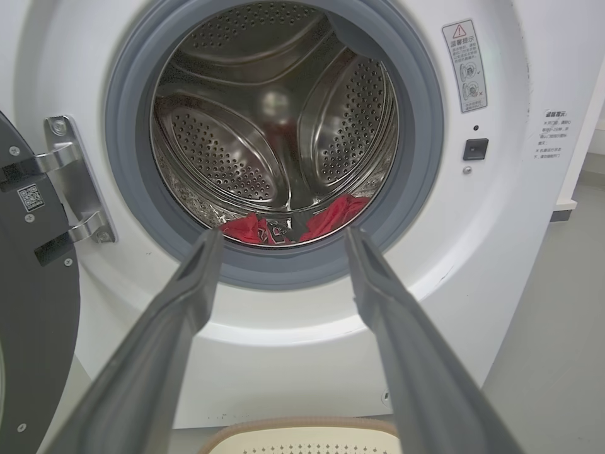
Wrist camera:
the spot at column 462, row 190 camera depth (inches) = 13.9
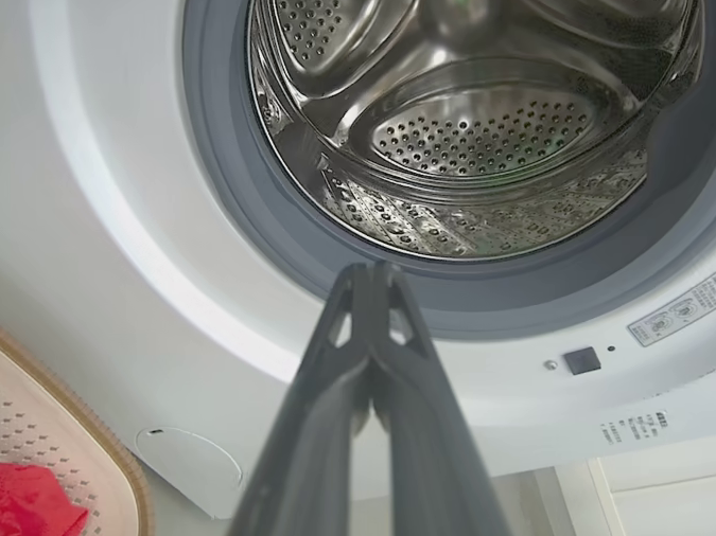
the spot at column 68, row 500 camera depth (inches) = 16.9
